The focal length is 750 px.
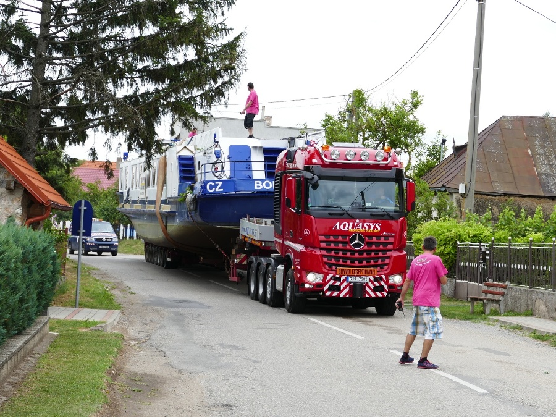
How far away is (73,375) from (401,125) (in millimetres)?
22711

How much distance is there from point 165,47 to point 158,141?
255 cm

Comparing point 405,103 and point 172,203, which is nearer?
point 172,203

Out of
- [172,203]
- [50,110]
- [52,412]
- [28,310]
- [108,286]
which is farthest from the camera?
[172,203]

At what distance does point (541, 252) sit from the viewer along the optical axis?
52.6ft

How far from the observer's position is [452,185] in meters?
33.4

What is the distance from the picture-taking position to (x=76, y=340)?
1044 centimetres

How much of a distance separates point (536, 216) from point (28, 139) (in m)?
13.5

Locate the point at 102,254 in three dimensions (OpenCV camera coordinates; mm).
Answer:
(-10502, 2769, 44750)

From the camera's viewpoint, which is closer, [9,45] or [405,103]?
[9,45]

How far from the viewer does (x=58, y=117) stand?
57.5 ft

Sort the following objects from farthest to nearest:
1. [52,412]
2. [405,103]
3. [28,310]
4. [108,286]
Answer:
[405,103], [108,286], [28,310], [52,412]

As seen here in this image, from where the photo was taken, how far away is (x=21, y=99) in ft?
56.3

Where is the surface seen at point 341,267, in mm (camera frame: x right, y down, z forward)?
(1307, 1199, 15305)

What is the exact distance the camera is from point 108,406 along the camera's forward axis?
700cm

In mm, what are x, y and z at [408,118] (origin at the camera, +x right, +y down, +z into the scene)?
(5052, -3480, 29094)

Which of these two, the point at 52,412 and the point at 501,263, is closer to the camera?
the point at 52,412

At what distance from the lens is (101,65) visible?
1631 cm

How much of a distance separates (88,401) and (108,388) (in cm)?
90

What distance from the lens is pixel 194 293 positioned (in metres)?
20.2

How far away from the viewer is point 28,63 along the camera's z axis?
1656 centimetres

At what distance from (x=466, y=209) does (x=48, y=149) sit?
1126 centimetres

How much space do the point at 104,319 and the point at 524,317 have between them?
869 centimetres
